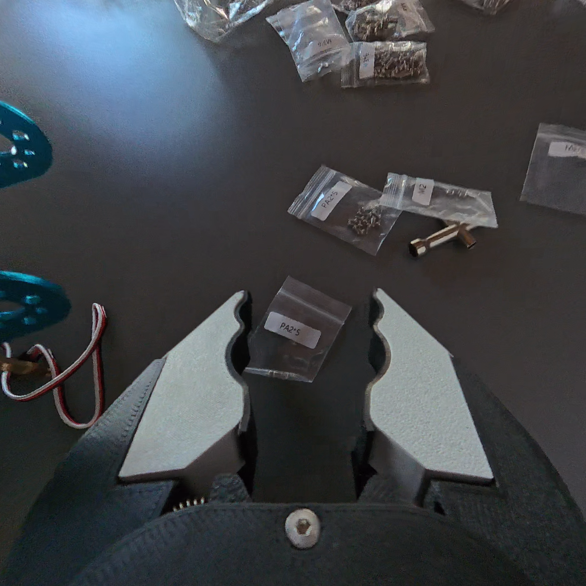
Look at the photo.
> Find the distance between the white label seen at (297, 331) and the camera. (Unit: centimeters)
15.7cm
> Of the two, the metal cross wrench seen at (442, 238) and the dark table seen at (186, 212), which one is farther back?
the dark table
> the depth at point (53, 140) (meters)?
0.231m
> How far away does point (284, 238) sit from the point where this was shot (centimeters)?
18.1cm
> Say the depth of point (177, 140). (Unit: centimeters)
22.0cm
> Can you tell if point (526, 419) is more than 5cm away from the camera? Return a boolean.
true
